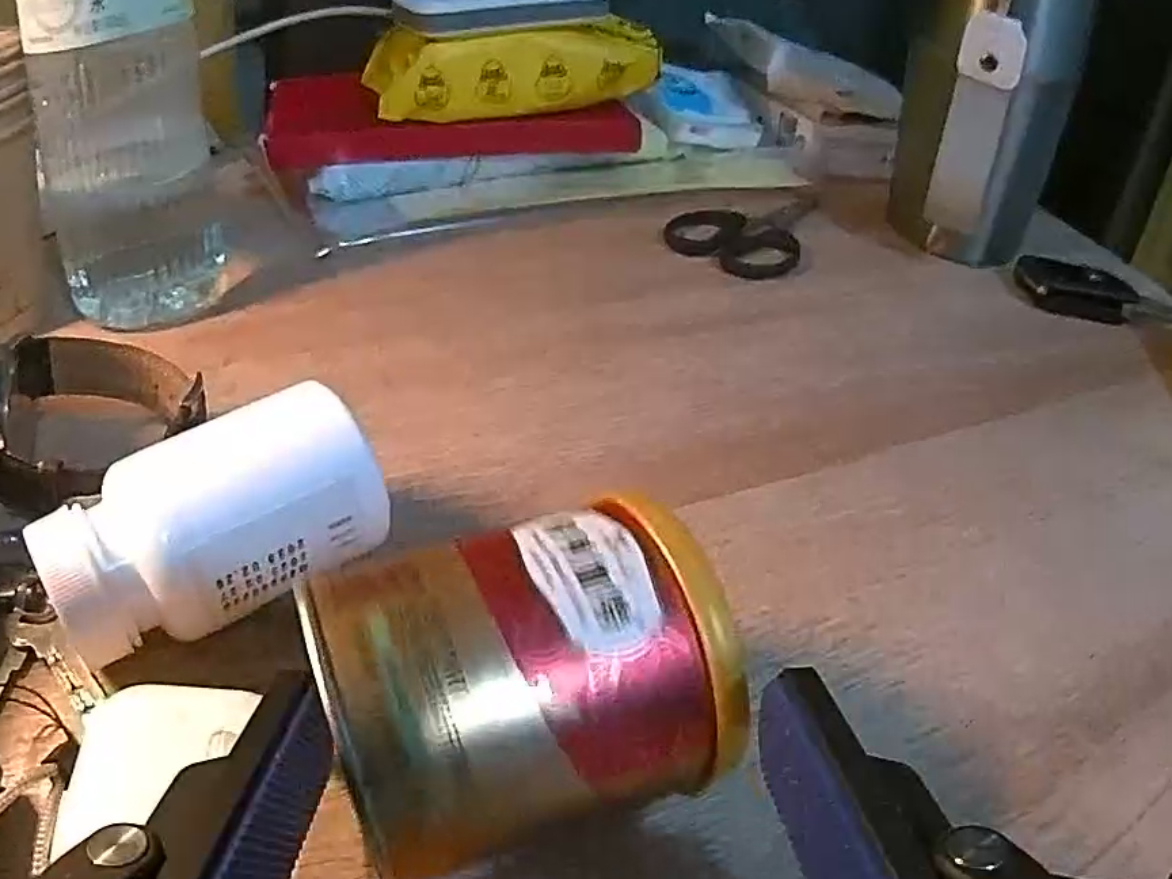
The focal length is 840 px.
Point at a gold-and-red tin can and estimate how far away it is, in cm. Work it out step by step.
Pixel: (539, 673)
Endpoints: (335, 738), (731, 620)
Size in pixels = sqrt((731 - 335)^2 + (738 - 620)^2) = 413 px
Actual size ≈ 5.7 cm
Depth = focal length * actual size / size in pixels = 840 * 5.7 / 413 = 11.6 cm
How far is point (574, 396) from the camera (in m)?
0.256
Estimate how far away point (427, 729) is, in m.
0.105
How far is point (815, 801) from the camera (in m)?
0.090
